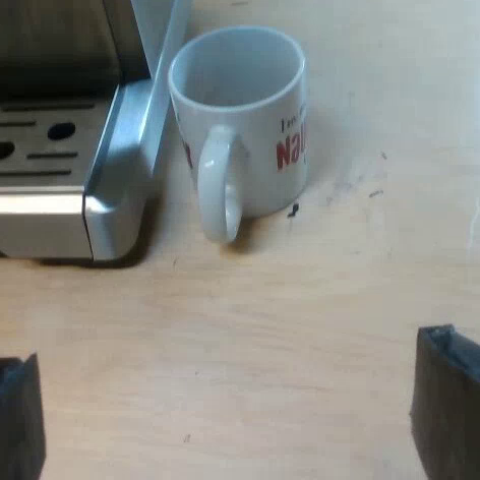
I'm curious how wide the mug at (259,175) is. 7.7 cm
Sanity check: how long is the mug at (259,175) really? 12.1 cm
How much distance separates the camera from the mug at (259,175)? 38.5 cm
